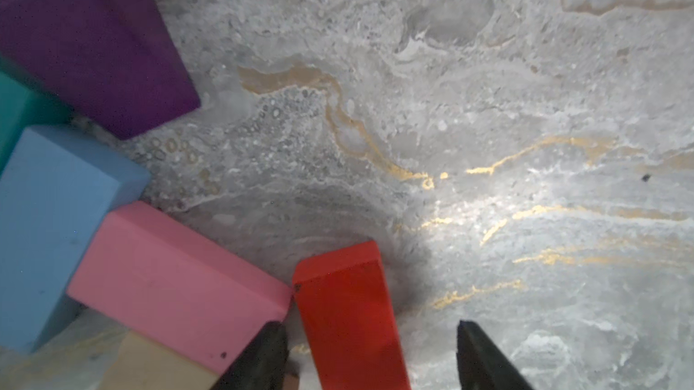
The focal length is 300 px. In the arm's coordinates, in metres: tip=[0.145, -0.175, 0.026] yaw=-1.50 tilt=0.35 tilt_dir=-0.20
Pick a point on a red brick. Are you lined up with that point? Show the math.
Red brick: pixel (353, 344)
Going straight down, the gripper lands at: (371, 329)
Gap right in the image ≈ -0.006 m
Gap up in the image ≈ -0.005 m
Image right, in the arm's axes = (cos(yaw), sin(yaw)) = (cos(-1.50), sin(-1.50)) = (0.071, -0.997)
Image up, in the arm's axes = (-sin(yaw), cos(yaw)) = (0.997, 0.071)
Move = gap right × image right + gap up × image up = -0.006 × (0.071, -0.997) + (-0.005) × (0.997, 0.071) = (-0.005, 0.006) m
Goal = tip + move = (0.145, -0.175) + (-0.005, 0.006) = (0.140, -0.169) m
Length of the move = √((-0.005)² + 0.006²) = 0.008 m
Lined up (within 0.02 m)? 0.008 < 0.02, so yes
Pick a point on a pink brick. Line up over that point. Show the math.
Pink brick: pixel (180, 287)
Going straight down, the gripper lands at: (371, 329)
Gap right in the image ≈ -0.060 m
Gap up in the image ≈ 0.016 m
Image right, in the arm's axes = (cos(yaw), sin(yaw)) = (cos(-1.50), sin(-1.50)) = (0.071, -0.997)
Image up, in the arm's axes = (-sin(yaw), cos(yaw)) = (0.997, 0.071)
Move = gap right × image right + gap up × image up = -0.060 × (0.071, -0.997) + 0.016 × (0.997, 0.071) = (0.012, 0.061) m
Goal = tip + move = (0.145, -0.175) + (0.012, 0.061) = (0.157, -0.114) m
Length of the move = √(0.012² + 0.061²) = 0.062 m
Lined up already (within 0.02 m)? 0.062 ≥ 0.02, so no
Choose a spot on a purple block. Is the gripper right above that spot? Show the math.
Purple block: pixel (84, 23)
Going straight down, the gripper lands at: (371, 329)
Gap right in the image ≈ -0.071 m
Gap up in the image ≈ 0.086 m
Image right, in the arm's axes = (cos(yaw), sin(yaw)) = (cos(-1.50), sin(-1.50)) = (0.071, -0.997)
Image up, in the arm's axes = (-sin(yaw), cos(yaw)) = (0.997, 0.071)
Move = gap right × image right + gap up × image up = -0.071 × (0.071, -0.997) + 0.086 × (0.997, 0.071) = (0.081, 0.077) m
Goal = tip + move = (0.145, -0.175) + (0.081, 0.077) = (0.226, -0.098) m
Length of the move = √(0.081² + 0.077²) = 0.112 m
Lined up (within 0.02 m)? 0.112 ≥ 0.02, so no
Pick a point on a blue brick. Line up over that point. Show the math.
Blue brick: pixel (38, 230)
Going straight down, the gripper lands at: (371, 329)
Gap right in the image ≈ -0.097 m
Gap up in the image ≈ 0.034 m
Image right, in the arm's axes = (cos(yaw), sin(yaw)) = (cos(-1.50), sin(-1.50)) = (0.071, -0.997)
Image up, in the arm's axes = (-sin(yaw), cos(yaw)) = (0.997, 0.071)
Move = gap right × image right + gap up × image up = -0.097 × (0.071, -0.997) + 0.034 × (0.997, 0.071) = (0.027, 0.099) m
Goal = tip + move = (0.145, -0.175) + (0.027, 0.099) = (0.172, -0.076) m
Length of the move = √(0.027² + 0.099²) = 0.103 m
Lined up already (within 0.02 m)? 0.103 ≥ 0.02, so no
